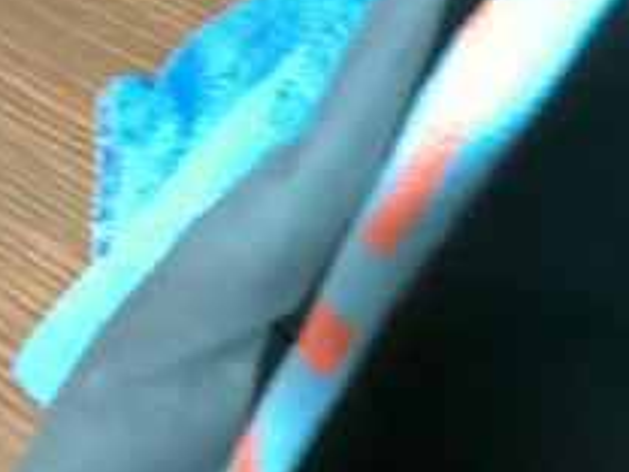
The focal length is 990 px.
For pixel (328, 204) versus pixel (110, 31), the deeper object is pixel (110, 31).
